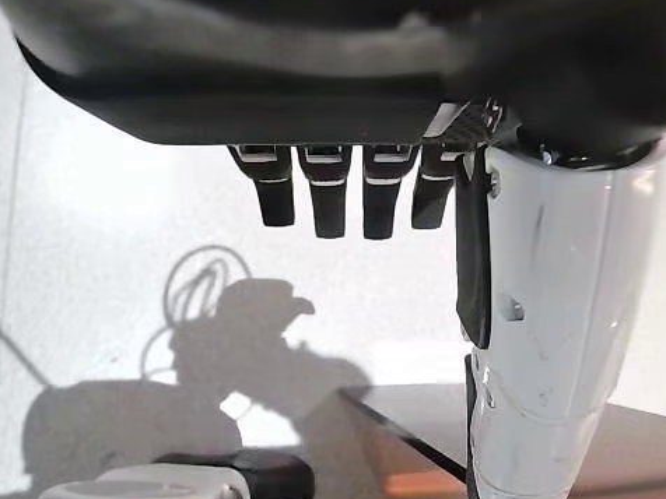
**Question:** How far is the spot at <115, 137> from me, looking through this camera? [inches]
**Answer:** about 23.2 in

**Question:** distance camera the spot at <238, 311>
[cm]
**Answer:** about 55.9 cm

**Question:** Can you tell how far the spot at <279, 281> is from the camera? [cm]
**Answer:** about 58.2 cm

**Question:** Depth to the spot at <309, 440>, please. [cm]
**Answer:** about 53.0 cm

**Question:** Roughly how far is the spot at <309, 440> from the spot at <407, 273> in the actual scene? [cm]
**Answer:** about 25.1 cm

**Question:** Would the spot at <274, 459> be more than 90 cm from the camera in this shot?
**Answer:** no

